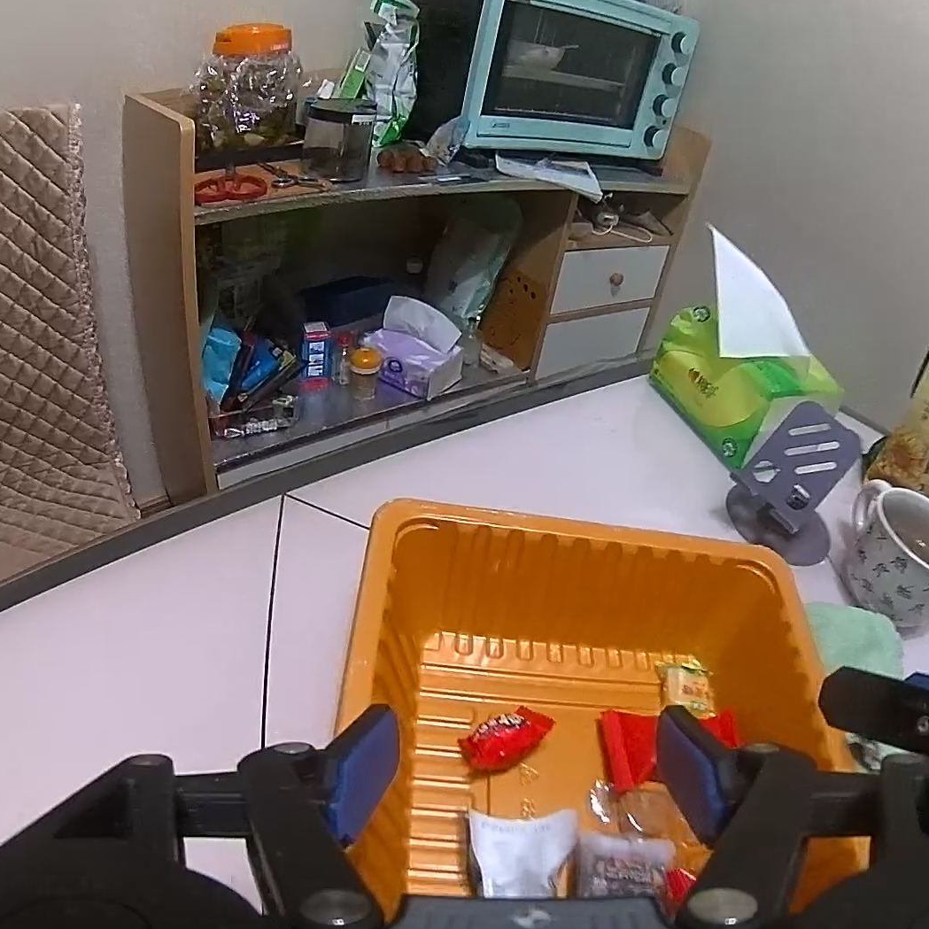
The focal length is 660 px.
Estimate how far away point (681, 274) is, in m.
1.169
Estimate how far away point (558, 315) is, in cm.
107.8
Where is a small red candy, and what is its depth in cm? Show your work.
Position in the image: (506, 737)
Opposite edges: (467, 763), (546, 715)
Apparent size = sqrt((546 - 467)**2 + (763 - 715)**2) = 92 px
True size ~ 4.2 cm
Depth = focal length * true size / apparent size = 660 * 4.2 / 92 = 30.1 cm
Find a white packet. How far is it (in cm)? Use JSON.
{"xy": [519, 849], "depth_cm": 26.0}
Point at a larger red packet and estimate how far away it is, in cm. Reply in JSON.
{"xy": [623, 746], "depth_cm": 29.8}
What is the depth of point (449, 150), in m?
0.820
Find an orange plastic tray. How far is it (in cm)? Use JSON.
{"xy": [575, 563], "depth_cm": 32.4}
